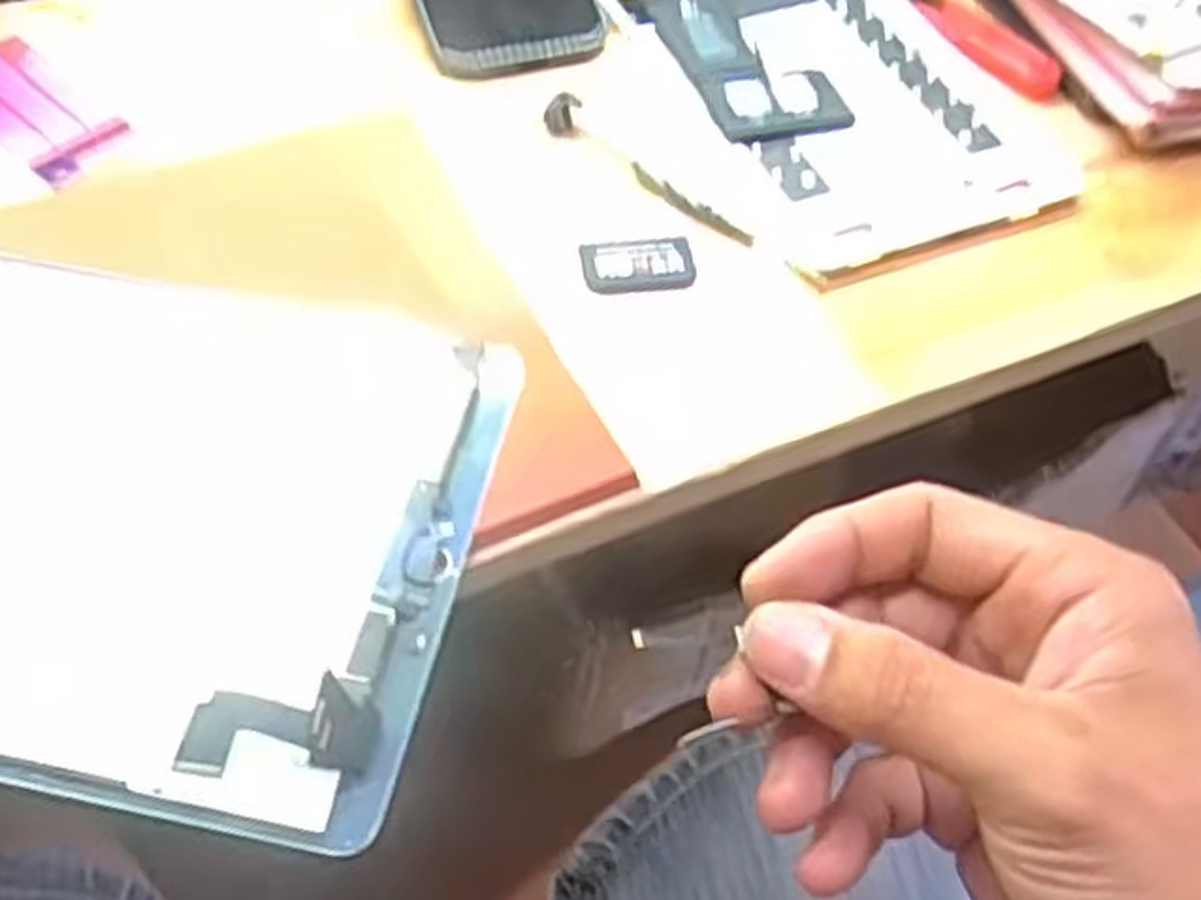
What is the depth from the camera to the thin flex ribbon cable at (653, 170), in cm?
44.9
